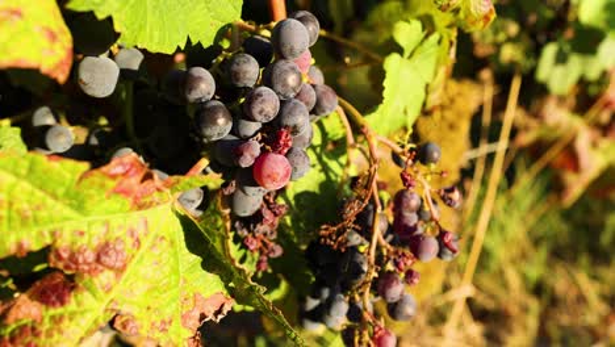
What's the depth of the purple grape seen at column 213, row 121 in this frame (mm)? No need to be exact. Number only.
337

What distance separates the single round grape seen at column 97, row 76 from the camera (mm)? No need to be exact. Number only.
352

Is distance camera to the red grape seen at column 272, row 171 smaller than 150mm? (Y/N)
N

